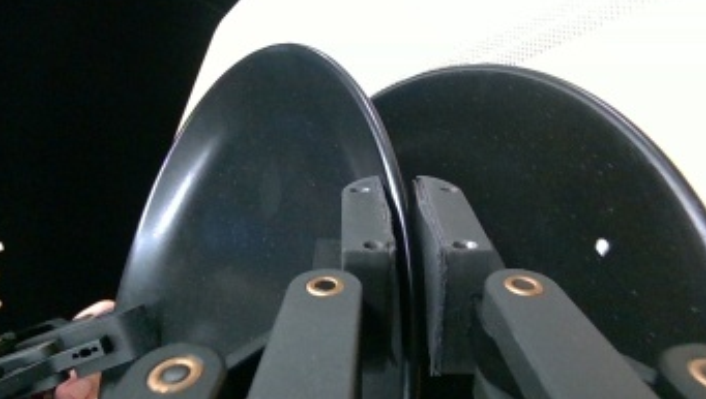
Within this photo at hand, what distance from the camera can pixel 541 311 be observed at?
62mm

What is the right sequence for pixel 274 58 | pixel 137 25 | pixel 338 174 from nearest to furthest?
pixel 338 174, pixel 274 58, pixel 137 25

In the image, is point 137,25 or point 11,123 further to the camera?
point 137,25

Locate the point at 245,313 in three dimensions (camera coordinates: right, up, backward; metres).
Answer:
(-0.045, -0.048, -0.192)

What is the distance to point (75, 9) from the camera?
1.15 metres

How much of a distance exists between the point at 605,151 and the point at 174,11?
142.4 centimetres

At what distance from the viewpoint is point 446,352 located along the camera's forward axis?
0.253 feet

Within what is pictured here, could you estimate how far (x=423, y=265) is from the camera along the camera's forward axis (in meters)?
0.09

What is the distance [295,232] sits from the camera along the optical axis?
7.06 inches

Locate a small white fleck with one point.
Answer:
[601, 247]

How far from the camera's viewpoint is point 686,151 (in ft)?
0.41

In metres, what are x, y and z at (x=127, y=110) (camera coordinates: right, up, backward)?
(-0.618, 0.244, -1.234)

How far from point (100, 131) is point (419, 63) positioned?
3.928ft

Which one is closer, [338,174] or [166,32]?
[338,174]

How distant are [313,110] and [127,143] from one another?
1235mm

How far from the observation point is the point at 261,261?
19.2 centimetres

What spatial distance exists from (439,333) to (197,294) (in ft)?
0.55

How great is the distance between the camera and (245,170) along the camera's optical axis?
0.21 m
